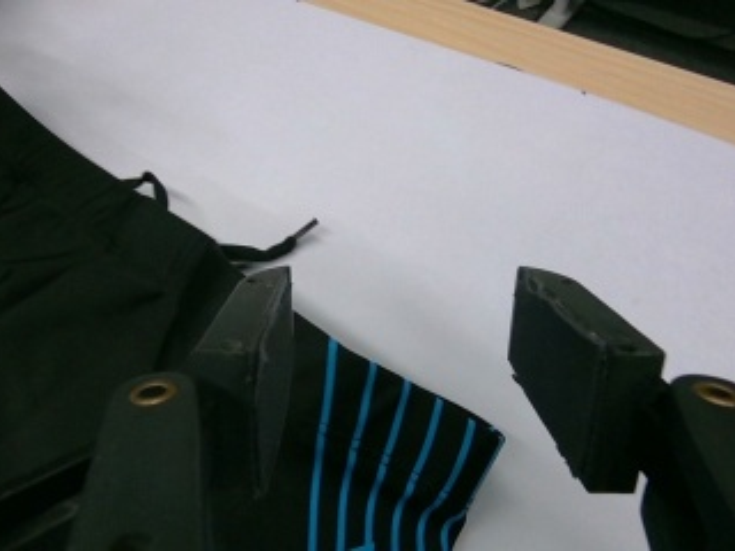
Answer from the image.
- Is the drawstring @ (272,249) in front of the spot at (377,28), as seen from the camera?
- yes
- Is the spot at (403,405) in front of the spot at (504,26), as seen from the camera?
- yes
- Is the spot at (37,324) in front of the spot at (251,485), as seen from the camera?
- no
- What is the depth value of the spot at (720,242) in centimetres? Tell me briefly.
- About 22.8cm.
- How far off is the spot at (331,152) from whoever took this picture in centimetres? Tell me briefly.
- 25.7cm from the camera.
